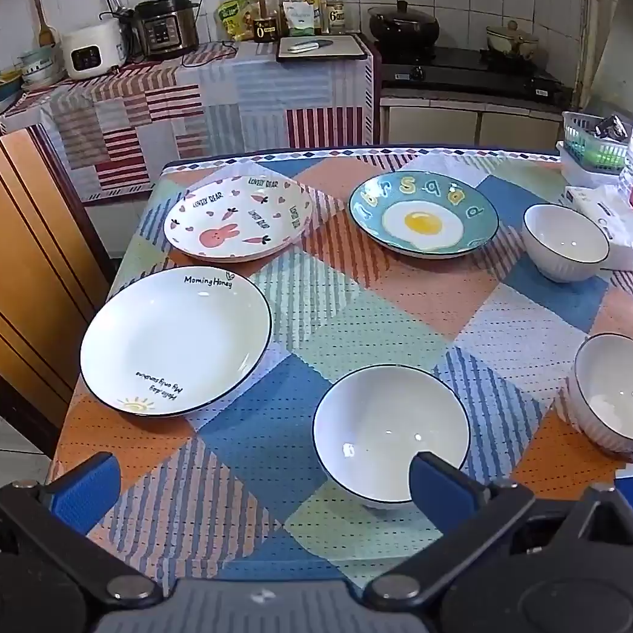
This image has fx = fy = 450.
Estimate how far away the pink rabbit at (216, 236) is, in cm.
60.0
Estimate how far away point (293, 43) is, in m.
1.24
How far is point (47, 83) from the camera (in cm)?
143.3
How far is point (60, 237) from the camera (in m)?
0.70
